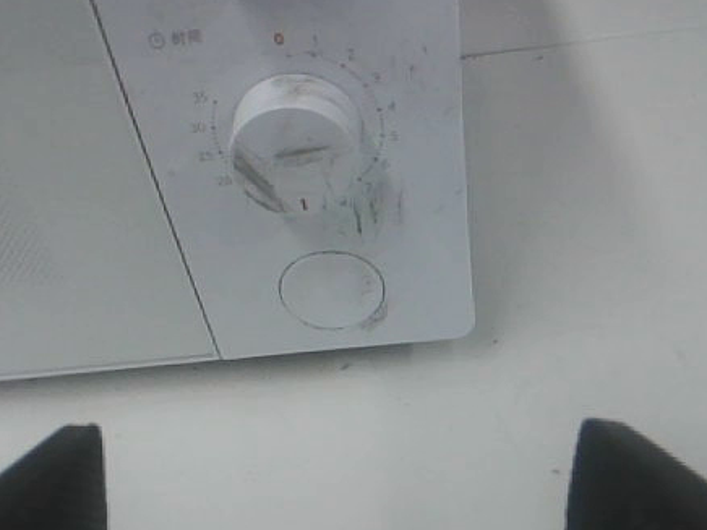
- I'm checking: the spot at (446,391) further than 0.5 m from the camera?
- No.
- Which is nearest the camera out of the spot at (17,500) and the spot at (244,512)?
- Depth-wise, of the spot at (17,500) and the spot at (244,512), the nearer is the spot at (17,500).
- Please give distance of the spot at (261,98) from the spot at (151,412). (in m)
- Measured in 3D, the distance from the spot at (261,98) to the spot at (151,412) is 0.146 m.
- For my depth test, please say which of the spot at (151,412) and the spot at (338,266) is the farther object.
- Between the spot at (151,412) and the spot at (338,266), the one lying at greater depth is the spot at (151,412).
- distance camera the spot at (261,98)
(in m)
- The camera sees the spot at (261,98) at a depth of 0.215 m.
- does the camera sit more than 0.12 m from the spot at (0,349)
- Yes.
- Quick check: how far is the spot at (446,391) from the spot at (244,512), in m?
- The distance from the spot at (446,391) to the spot at (244,512) is 0.082 m.
